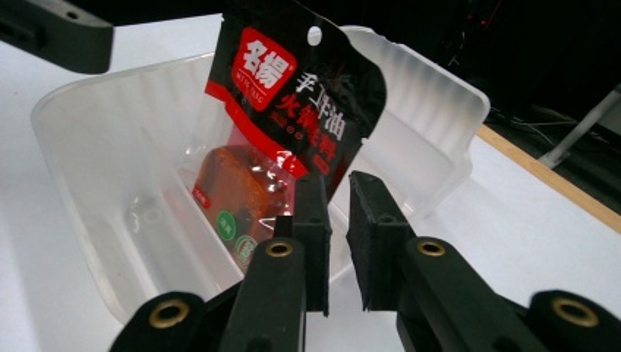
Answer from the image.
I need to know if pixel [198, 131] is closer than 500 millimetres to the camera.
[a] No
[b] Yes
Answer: [b]
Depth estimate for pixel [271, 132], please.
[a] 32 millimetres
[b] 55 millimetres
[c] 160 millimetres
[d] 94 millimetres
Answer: [c]
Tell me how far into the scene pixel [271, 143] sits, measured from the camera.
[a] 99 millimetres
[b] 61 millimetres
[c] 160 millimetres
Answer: [c]
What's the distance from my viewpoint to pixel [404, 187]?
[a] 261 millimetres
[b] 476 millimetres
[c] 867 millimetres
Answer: [a]
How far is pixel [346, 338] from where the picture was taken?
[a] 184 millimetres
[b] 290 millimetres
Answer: [a]
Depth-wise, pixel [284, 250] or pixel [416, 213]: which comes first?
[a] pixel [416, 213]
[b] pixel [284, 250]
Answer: [b]
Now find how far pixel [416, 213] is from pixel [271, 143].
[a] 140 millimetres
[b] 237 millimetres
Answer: [a]
